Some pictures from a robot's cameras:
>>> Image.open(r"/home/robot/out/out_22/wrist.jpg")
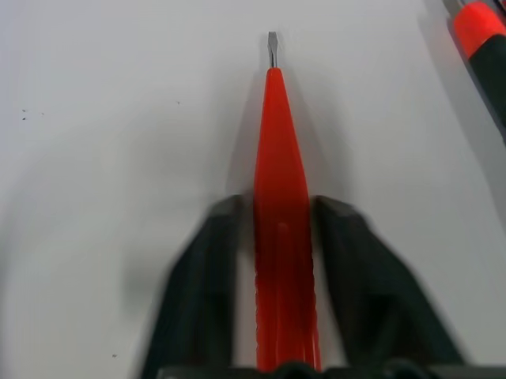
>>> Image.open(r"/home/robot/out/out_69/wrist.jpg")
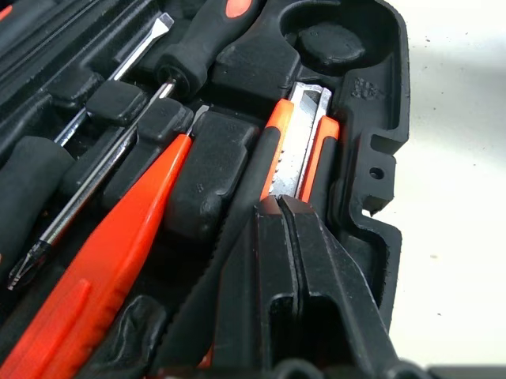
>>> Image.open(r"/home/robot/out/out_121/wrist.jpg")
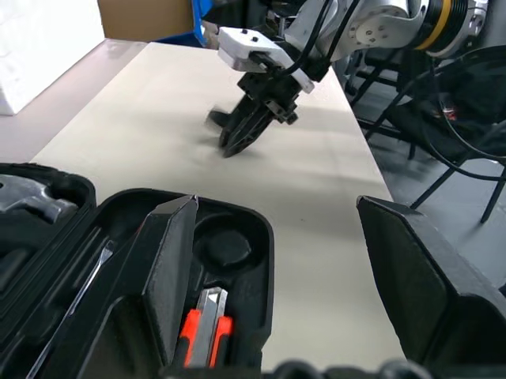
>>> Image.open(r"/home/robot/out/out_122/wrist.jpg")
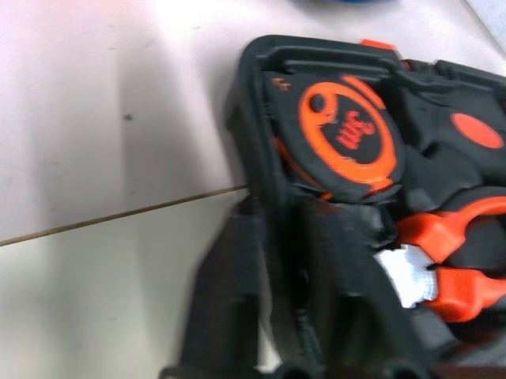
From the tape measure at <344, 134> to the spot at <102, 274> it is 0.096 m.
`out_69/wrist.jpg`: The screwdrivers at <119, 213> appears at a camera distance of 0.087 m.
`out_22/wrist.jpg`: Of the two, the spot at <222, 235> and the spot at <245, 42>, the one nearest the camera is the spot at <222, 235>.
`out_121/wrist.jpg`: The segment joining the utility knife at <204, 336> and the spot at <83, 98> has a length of 0.378 m.
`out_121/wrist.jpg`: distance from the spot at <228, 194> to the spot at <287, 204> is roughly 0.057 m
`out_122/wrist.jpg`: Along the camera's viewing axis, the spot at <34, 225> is 0.098 m out.
